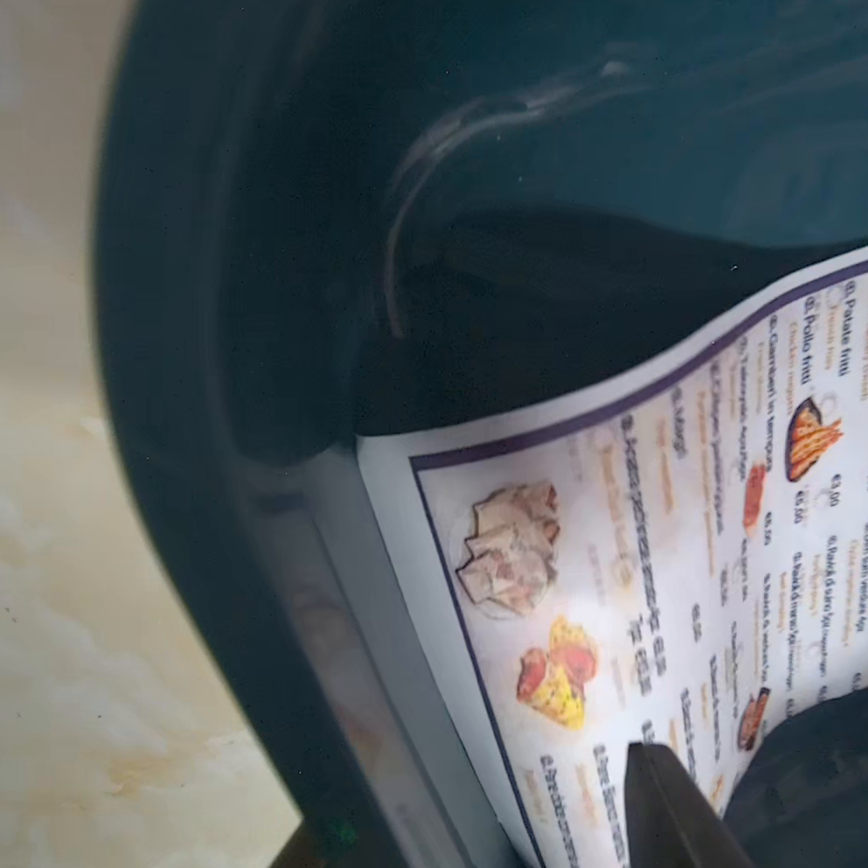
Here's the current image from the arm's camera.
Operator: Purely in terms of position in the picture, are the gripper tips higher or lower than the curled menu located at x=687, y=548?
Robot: lower
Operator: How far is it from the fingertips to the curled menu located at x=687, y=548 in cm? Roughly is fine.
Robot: approx 7 centimetres
